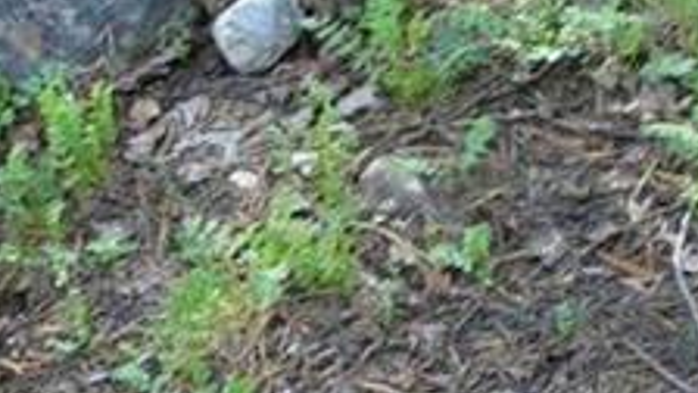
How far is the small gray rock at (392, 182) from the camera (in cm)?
388.5
